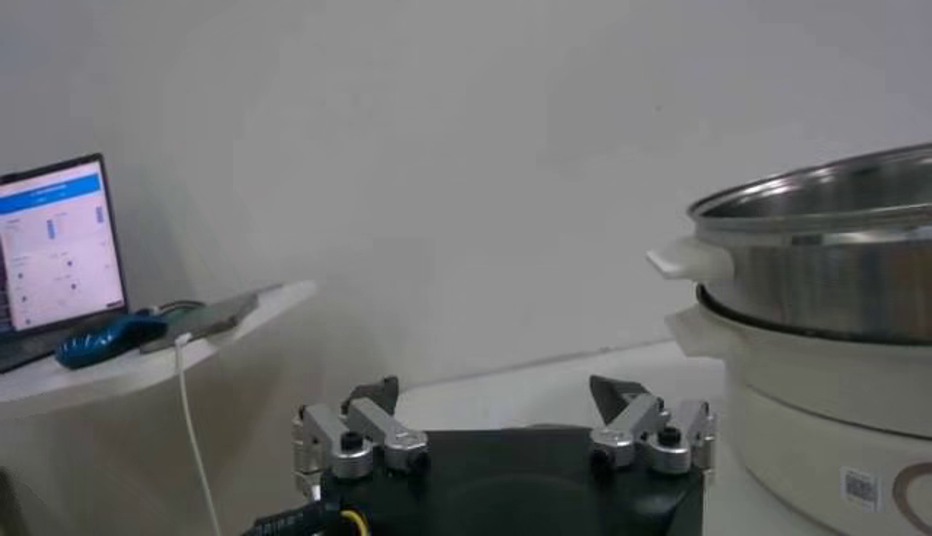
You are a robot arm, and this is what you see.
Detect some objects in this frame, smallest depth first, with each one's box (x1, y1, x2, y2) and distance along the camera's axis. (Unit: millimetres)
1. white electric steamer pot: [648, 146, 932, 536]; 270 mm
2. blue computer mouse: [55, 313, 167, 368]; 446 mm
3. black laptop: [0, 154, 128, 373]; 714 mm

